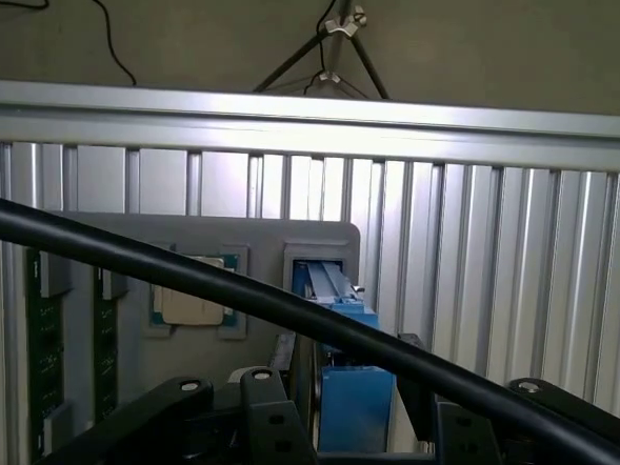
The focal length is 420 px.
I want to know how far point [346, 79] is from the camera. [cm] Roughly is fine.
102 centimetres.
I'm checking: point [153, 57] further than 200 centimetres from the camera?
no
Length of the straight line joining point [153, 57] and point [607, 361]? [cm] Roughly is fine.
Just about 115 centimetres.
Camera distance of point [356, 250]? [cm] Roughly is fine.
27 centimetres from the camera.
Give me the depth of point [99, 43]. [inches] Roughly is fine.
Close to 42 inches.
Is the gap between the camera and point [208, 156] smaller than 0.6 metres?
yes
